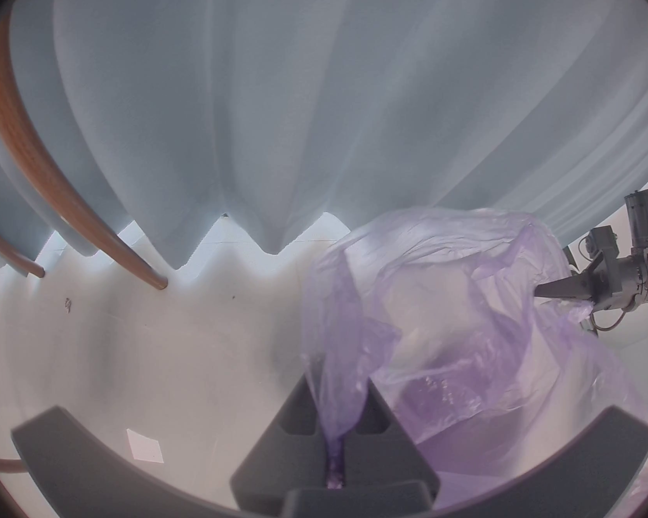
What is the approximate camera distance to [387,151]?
0.272 m

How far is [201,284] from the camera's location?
33.0 cm

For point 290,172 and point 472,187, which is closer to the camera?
point 290,172

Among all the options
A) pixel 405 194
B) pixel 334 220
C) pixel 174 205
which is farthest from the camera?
pixel 334 220

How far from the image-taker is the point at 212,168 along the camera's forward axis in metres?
0.265

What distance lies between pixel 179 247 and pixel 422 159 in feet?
1.279

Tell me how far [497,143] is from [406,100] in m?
0.126

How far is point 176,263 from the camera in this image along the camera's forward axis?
0.285 meters

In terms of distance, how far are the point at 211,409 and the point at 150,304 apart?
0.205m

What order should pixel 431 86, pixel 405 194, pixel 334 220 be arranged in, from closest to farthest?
pixel 431 86, pixel 405 194, pixel 334 220

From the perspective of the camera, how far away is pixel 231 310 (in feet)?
1.081

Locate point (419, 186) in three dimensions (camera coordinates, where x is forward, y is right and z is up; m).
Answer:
(0.276, 0.145, 0.109)

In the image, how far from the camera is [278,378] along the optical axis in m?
0.305

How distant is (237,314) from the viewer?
0.329m

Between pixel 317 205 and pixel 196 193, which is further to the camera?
pixel 317 205

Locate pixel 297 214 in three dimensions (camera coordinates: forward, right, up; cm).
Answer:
(29.7, -3.9, 6.7)

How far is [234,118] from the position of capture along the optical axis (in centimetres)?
18.9

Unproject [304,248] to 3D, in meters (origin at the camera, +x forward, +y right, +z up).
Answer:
(0.427, -0.041, 0.021)

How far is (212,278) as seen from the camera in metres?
0.342

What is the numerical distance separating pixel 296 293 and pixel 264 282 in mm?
63

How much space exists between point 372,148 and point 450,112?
130mm

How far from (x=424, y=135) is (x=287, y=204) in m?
0.205
